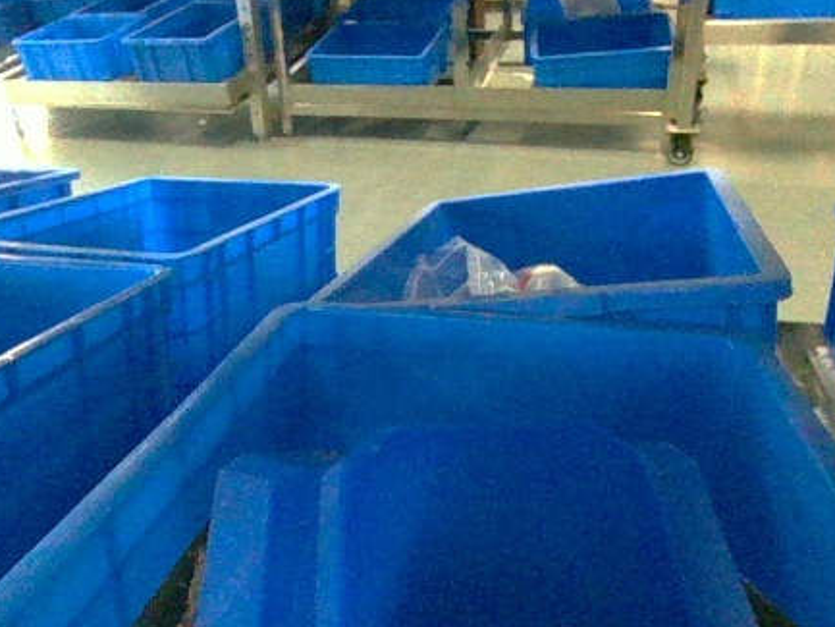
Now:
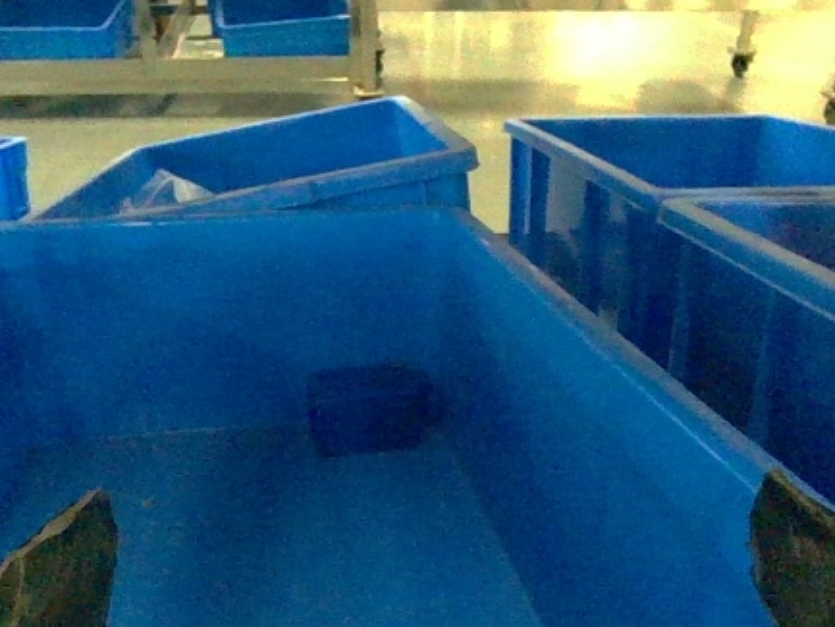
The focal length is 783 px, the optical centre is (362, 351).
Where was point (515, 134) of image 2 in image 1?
out of view
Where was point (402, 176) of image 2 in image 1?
[703, 295]
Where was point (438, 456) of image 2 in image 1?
hidden
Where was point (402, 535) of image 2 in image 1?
out of view
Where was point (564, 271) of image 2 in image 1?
out of view
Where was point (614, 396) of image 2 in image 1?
out of view
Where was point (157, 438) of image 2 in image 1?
hidden
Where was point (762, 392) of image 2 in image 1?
out of view
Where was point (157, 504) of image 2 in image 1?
hidden
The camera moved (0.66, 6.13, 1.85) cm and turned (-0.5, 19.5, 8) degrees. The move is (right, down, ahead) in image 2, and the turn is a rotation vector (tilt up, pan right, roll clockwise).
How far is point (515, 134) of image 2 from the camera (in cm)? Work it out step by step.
Match in image 1: out of view, so can't triangulate
Depth ≈ 91.3 cm
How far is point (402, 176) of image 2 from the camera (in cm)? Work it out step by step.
Match in image 1: (703, 295)
Lens distortion: small
Without the rotation = (703, 295) rotated by (0.5, -19.5, -8) degrees = (408, 267)
Disparity in y = 267 − 176 = 91 px
Pixels from centre = 267 − 351 = -84 px
Depth = (focal length × move down − pixels from centre × move ahead) / disparity = (783 × 6.13 − (-84) × 1.85) / 91 = (4799.79 − (-155.4)) / 91 = 4955.19 / 91 = 54.5 cm
